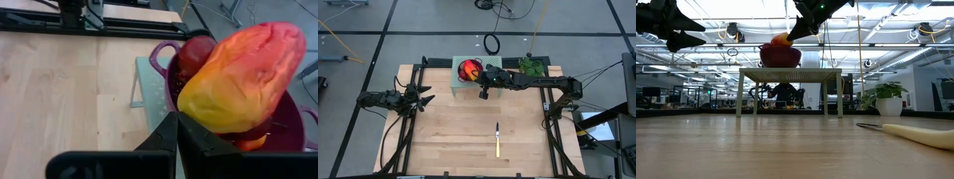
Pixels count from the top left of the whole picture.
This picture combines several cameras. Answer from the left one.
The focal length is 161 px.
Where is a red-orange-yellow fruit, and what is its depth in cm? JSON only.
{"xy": [244, 79], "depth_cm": 10.2}
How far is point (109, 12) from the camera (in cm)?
56.3
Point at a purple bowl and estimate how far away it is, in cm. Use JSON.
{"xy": [171, 74], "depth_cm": 16.3}
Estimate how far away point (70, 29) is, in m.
0.451
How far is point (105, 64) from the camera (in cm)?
42.9
